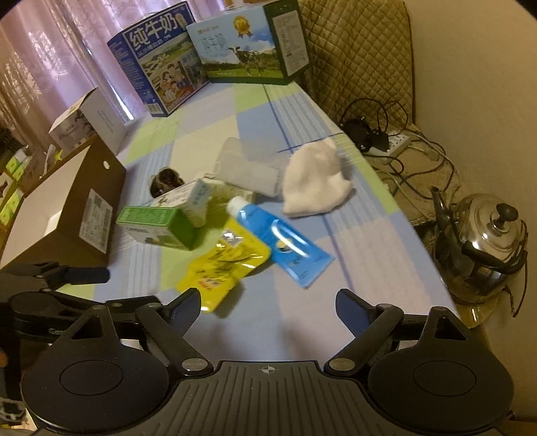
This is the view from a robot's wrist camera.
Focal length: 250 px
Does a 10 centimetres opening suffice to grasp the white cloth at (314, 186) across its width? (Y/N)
Y
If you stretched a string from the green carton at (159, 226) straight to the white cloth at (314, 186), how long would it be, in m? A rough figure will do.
Approximately 0.19 metres
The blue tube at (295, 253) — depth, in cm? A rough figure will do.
Approximately 27 centimetres
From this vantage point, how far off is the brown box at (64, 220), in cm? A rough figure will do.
Approximately 28 centimetres
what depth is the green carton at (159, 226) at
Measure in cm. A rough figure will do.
Approximately 29 centimetres
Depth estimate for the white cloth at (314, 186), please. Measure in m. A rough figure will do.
Approximately 0.29 metres
